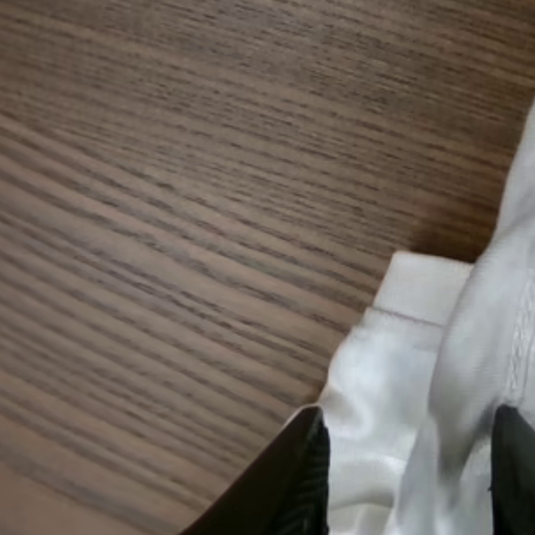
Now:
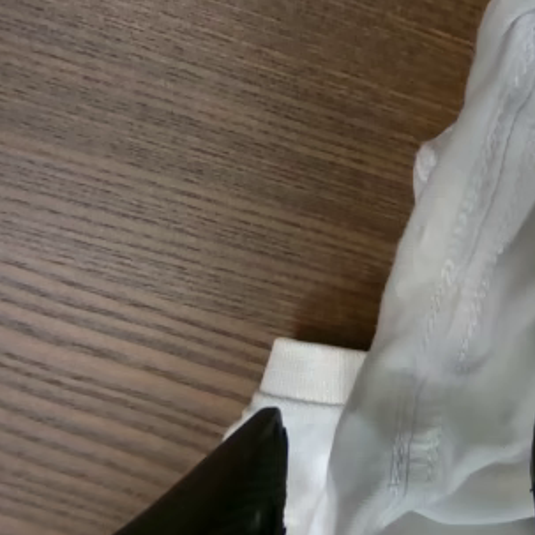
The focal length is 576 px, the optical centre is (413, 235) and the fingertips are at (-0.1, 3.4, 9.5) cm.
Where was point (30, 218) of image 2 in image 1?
[210, 151]
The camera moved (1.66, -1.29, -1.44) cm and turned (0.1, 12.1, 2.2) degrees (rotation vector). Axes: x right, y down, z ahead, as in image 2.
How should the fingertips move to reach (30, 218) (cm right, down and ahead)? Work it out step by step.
Same point in image 1: (210, 151)
Lens distortion: small
Corrected for the turn = (210, 151) rotated by (-0.1, -12.1, -2.2) degrees = (56, 154)
Disparity in y = 154 - 218 = -64 px
Pixels from centre = 154 - 235 = -81 px
Depth = (focal length * move down - pixels from centre * move ahead) / disparity = (576 * (-1.29) - (-81) * (-1.44)) / (-64) = (-743.04 - 116.64) / (-64) = -859.68 / (-64) = 13.4 cm
Right of the camera = (x - centre x) * depth / focal length = (30 - 413) * 13.4 / 576 = -8.9 cm
Down from the camera = (y - centre y) * depth / focal length = (218 - 235) * 13.4 / 576 = -0.4 cm
From the fingertips = (right, down, depth) - fingertips = (-8.9, -0.4, 13.4) - (-0.1, 3.4, 9.5) = (-8.8, -3.8, 3.9) cm
Between the fingers? no
